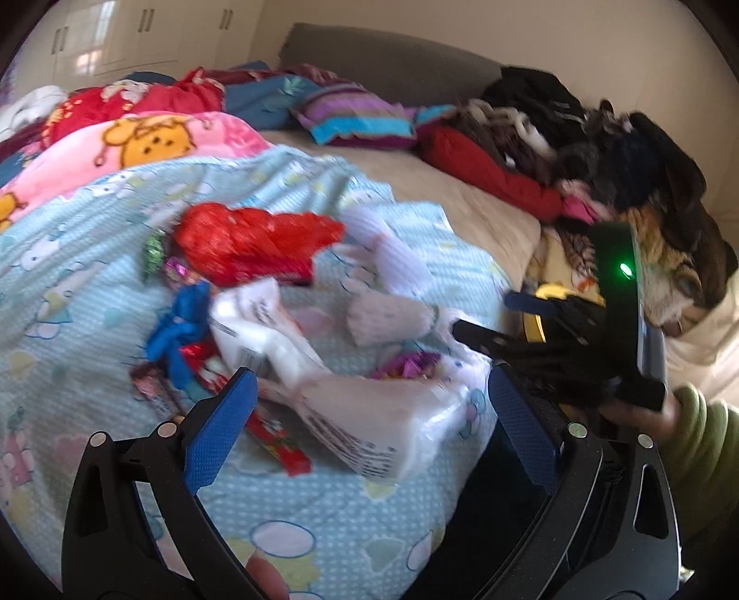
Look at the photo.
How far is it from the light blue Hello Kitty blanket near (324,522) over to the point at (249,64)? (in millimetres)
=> about 1886 mm
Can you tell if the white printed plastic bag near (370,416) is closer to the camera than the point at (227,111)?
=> yep
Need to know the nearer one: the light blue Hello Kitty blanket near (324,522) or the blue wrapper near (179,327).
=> the light blue Hello Kitty blanket
